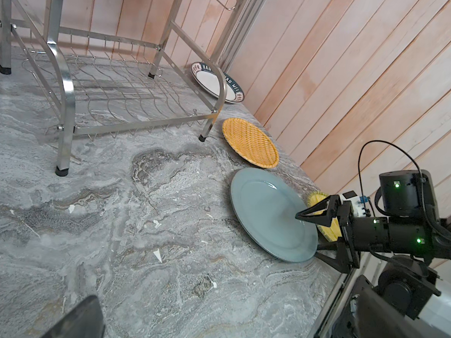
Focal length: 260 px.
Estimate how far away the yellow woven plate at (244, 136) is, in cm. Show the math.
Real size ~ 17.5 cm
Edges: (225, 120), (275, 165)
Size in the image = sqrt((275 - 225)**2 + (165 - 120)**2) = 67 px
Depth = focal length * real size / size in the image = 260 * 17.5 / 67 = 67.9 cm
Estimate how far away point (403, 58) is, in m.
0.66
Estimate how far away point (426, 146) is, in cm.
65.8
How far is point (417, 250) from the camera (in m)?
0.39
